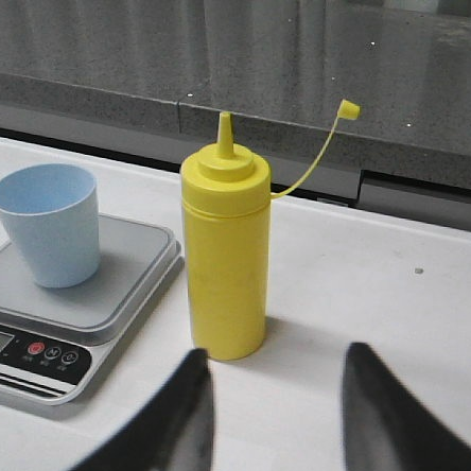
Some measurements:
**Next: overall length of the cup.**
10.0 cm.

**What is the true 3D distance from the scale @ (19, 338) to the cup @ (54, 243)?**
8.3 cm.

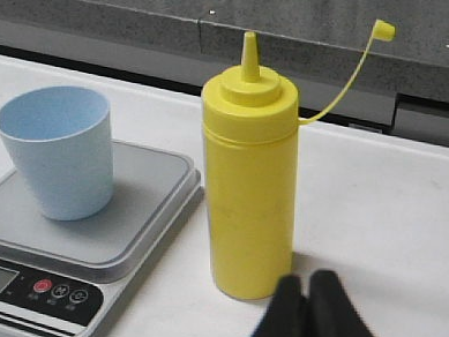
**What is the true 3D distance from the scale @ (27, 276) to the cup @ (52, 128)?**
10.9 cm.

